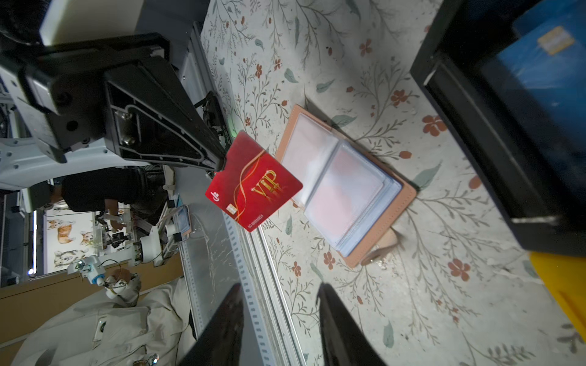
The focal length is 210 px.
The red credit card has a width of 2.0 inches.
